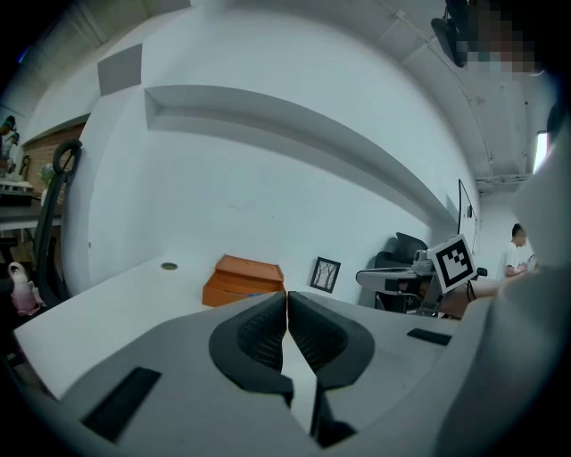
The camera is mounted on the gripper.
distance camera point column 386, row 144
686 millimetres
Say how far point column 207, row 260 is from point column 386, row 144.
1349 millimetres
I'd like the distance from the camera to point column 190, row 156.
655 millimetres
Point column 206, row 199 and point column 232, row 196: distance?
154 millimetres
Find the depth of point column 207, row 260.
719 millimetres
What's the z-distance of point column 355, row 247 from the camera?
945 millimetres
